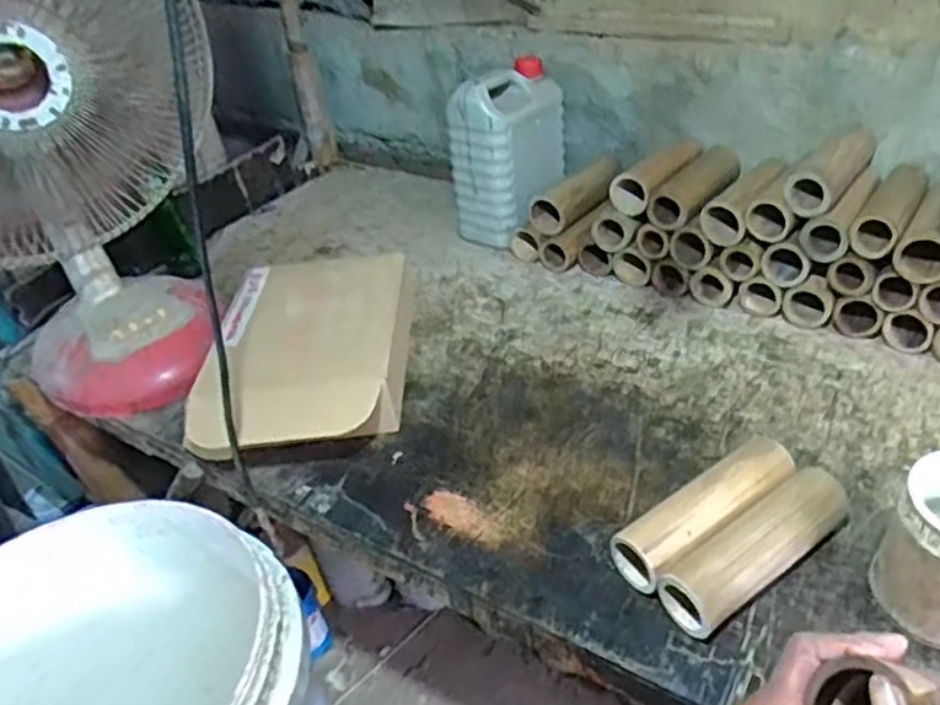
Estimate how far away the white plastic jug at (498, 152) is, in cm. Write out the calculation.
Opposite edges: (491, 71), (507, 248)
True span ≈ 26.1 cm
Span in pixels = √((507 - 491)² + (248 - 71)²) = 178 px
Focal length ≈ 760 px
Distance from the camera = focal length × true span / span in pixels = 760 × 26.1 / 178 = 111.4 cm
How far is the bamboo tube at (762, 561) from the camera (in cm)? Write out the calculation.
Opposite edges: (671, 618), (837, 480)
True span ≈ 18.1 cm
Span in pixels = √((837 - 671)² + (618 - 480)²) = 216 px
Distance from the camera = focal length × true span / span in pixels = 760 × 18.1 / 216 = 63.7 cm
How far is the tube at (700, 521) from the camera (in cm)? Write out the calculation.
Opposite edges: (621, 575), (778, 442)
True span ≈ 18.2 cm
Span in pixels = √((778 - 621)² + (575 - 442)²) = 206 px
Distance from the camera = focal length × true span / span in pixels = 760 × 18.2 / 206 = 67.1 cm
